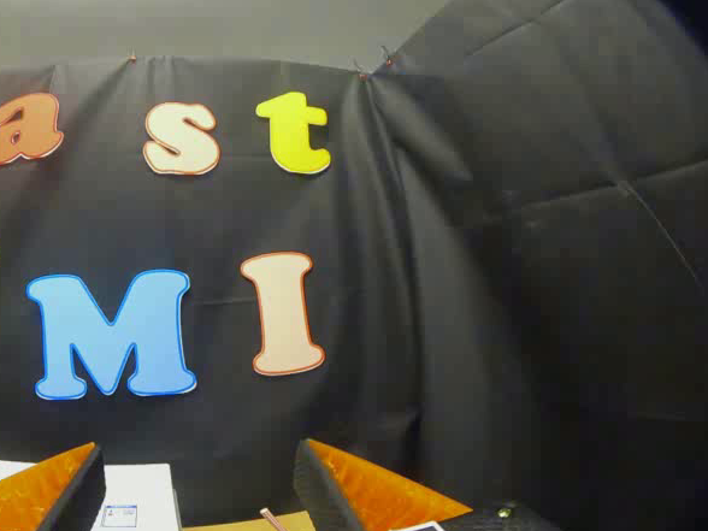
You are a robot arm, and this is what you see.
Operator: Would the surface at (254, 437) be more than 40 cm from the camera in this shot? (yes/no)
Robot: Yes.
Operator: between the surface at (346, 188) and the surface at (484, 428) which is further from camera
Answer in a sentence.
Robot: Between the surface at (484, 428) and the surface at (346, 188), the one that lies farther from the camera is the surface at (346, 188).
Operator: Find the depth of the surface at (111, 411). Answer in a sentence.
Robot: The surface at (111, 411) appears at a camera distance of 62.9 cm.
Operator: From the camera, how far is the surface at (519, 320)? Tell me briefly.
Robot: The depth of the surface at (519, 320) is 74.4 cm.
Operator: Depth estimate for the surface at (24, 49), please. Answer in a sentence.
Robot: The z-distance from the camera to the surface at (24, 49) is 132.7 cm.
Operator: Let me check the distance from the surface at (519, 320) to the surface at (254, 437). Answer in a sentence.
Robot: Taking depth into account, the surface at (519, 320) and the surface at (254, 437) are 61.8 cm apart.
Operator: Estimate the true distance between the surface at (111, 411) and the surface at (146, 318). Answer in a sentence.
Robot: The surface at (111, 411) and the surface at (146, 318) sit about 23.9 cm from each other.
